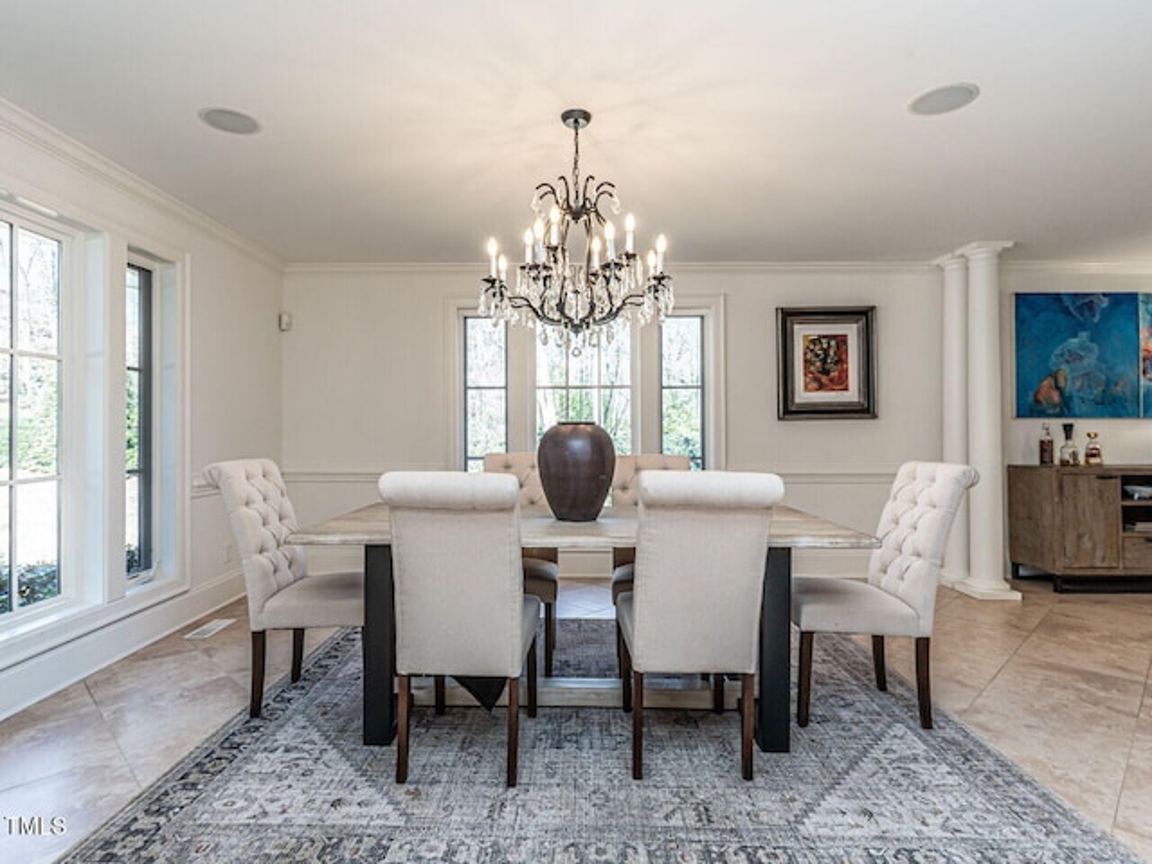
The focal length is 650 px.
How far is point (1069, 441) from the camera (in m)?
4.60
